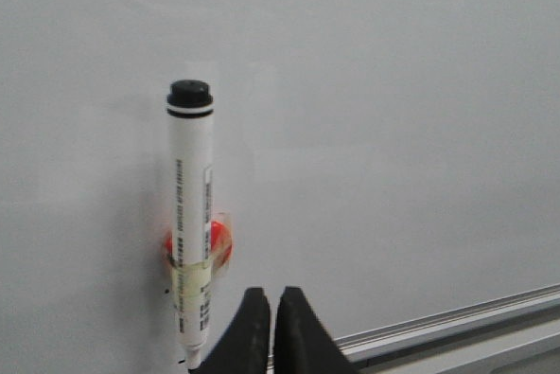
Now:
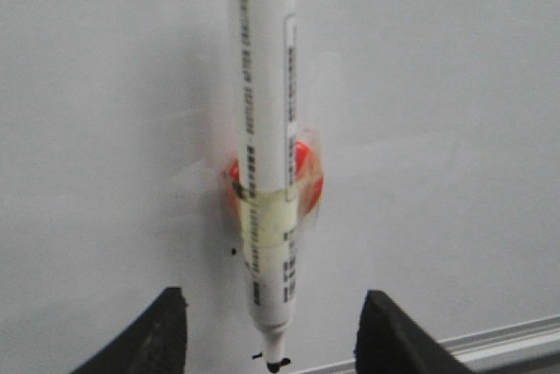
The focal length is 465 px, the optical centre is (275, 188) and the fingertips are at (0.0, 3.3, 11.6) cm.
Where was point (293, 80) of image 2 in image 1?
[209, 198]
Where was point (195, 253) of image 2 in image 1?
[138, 296]
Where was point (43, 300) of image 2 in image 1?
[27, 339]
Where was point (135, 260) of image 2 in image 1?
[95, 306]
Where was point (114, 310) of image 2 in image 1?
[78, 339]
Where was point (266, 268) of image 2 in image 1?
[188, 310]
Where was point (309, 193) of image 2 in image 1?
[221, 256]
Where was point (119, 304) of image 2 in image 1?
[82, 335]
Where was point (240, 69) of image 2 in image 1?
[175, 195]
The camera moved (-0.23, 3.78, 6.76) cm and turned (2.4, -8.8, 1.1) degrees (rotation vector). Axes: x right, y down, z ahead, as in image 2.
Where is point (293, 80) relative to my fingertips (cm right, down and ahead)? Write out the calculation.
Match in image 1: (209, 198)
Lens distortion: small
Corrected for the turn = (209, 198) rotated by (-2.4, 8.8, -1.1) degrees = (281, 218)
Shift in y = 218 - 80 = 138 px
Pixels from centre = 218 - 188 = 30 px
Depth = (focal length × move down - pixels from centre × move ahead) / shift = (465 × 3.78 - 30 × 6.76) / 138 = (1757.7 - 202.8) / 138 = 1554.9 / 138 = 11.3 cm
Right of the camera = (x - centre x) × depth / focal length = (293 - 275) × 11.3 / 465 = 0.4 cm
Down from the camera = (y - centre y) × depth / focal length = (80 - 188) × 11.3 / 465 = -2.6 cm
Offset = (right, down, depth) - fingertips = (0.4, -2.6, 11.3) - (0.0, 3.3, 11.6) = (0.4, -5.9, -0.3) cm
Would closing now pinch that exact spot? no
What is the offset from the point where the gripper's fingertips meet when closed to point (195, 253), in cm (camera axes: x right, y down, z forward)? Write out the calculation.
Match in image 1: (138, 296)
Lens distortion: small
Corrected for the turn = (138, 296) rotated by (-2.4, 8.8, -1.1) degrees = (214, 315)
Shift in y = 315 - 253 = 62 px
Pixels from centre = 315 - 188 = 127 px
Depth = (focal length × move down - pixels from centre × move ahead) / shift = (465 × 3.78 - 127 × 6.76) / 62 = (1757.7 - 858.52) / 62 = 899.18 / 62 = 14.5 cm
Right of the camera = (x - centre x) × depth / focal length = (195 - 275) × 14.5 / 465 = -2.5 cm
Down from the camera = (y - centre y) × depth / focal length = (253 - 188) × 14.5 / 465 = 2.0 cm
Offset = (right, down, depth) - fingertips = (-2.5, 2.0, 14.5) - (0.0, 3.3, 11.6) = (-2.5, -1.3, 2.9) cm
Would closing now pinch that exact spot? no
